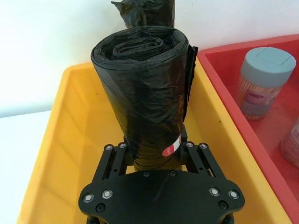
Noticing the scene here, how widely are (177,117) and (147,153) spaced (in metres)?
0.038

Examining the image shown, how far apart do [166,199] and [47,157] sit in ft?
0.388

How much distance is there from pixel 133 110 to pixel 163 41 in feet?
0.148

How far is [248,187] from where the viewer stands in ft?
0.441

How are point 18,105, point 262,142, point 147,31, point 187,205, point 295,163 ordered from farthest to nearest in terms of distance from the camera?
point 18,105 → point 262,142 → point 295,163 → point 147,31 → point 187,205

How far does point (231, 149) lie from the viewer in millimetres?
157

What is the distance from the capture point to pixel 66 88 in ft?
0.744

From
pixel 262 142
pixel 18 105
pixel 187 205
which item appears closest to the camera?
pixel 187 205

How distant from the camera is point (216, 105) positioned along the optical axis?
0.600ft

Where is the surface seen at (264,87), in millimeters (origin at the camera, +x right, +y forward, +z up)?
(130, 206, 28)

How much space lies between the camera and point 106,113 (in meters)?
0.288

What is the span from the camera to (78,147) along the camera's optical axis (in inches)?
9.00

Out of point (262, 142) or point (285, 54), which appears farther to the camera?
point (262, 142)

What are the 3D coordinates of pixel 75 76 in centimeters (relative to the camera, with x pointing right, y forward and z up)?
(-10.3, 25.5, 5.0)

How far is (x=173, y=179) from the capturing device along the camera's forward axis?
10.7 cm

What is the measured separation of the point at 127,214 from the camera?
0.089 meters

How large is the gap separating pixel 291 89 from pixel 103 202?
1.054 feet

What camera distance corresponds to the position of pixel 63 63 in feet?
0.849

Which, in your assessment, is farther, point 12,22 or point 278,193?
point 12,22

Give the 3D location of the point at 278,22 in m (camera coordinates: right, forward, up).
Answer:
(0.180, 0.253, 0.125)

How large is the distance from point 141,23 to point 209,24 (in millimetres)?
122

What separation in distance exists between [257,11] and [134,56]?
0.221 metres

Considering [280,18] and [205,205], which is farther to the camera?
[280,18]
